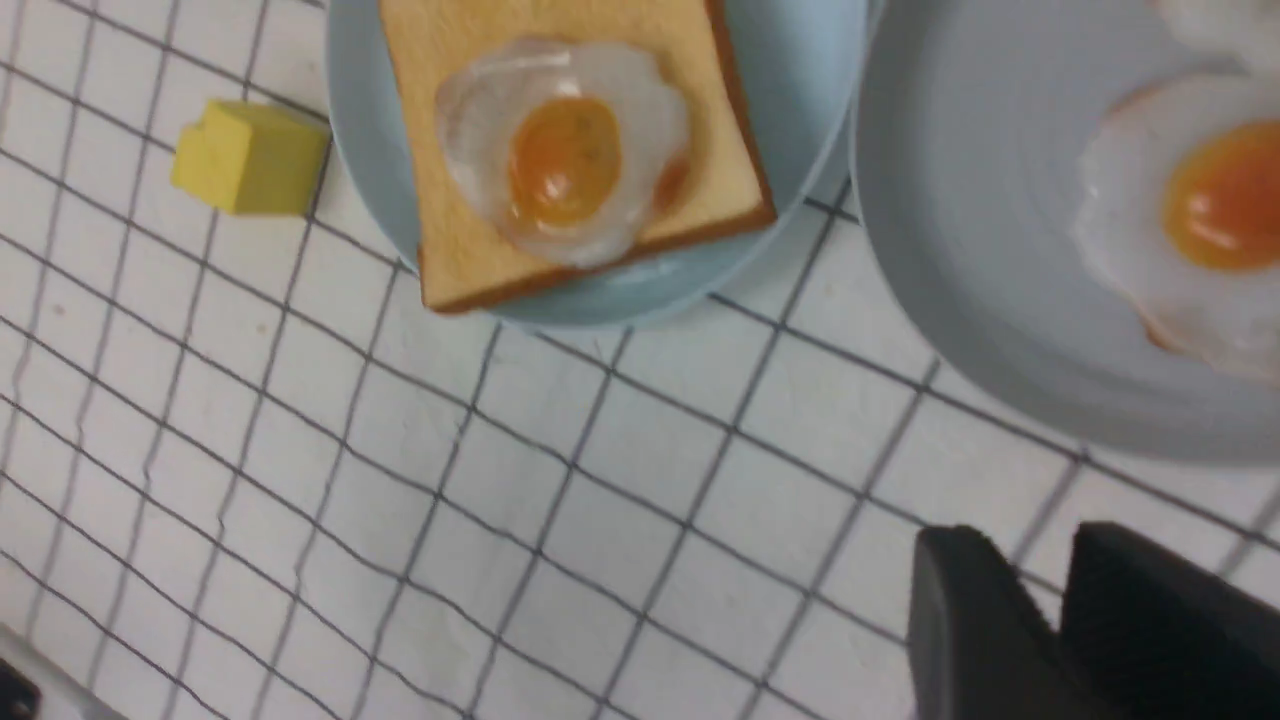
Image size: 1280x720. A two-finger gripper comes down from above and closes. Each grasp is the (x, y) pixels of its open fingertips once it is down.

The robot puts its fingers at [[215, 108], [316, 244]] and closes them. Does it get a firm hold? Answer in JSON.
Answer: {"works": true}

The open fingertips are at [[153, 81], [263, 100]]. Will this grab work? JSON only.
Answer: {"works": false, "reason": "finger_hits_object"}

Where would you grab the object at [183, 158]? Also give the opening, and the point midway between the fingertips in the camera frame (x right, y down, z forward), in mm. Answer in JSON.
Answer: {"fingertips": [[276, 235], [316, 106]], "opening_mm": 53, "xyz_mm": [-139, -78, 348]}

